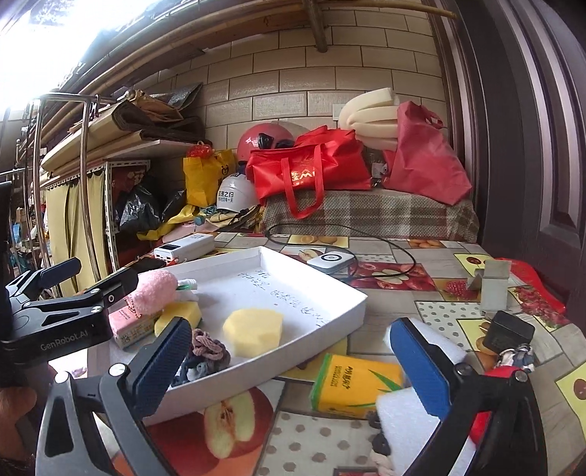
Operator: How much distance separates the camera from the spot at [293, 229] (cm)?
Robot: 78.5 centimeters
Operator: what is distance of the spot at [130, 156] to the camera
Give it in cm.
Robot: 86.1 centimeters
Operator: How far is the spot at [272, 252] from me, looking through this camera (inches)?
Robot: 16.3 inches
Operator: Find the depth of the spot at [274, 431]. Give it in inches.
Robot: 5.3 inches
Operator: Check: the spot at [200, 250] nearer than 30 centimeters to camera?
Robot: no
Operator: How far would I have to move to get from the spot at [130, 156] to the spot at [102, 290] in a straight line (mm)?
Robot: 1053 millimeters
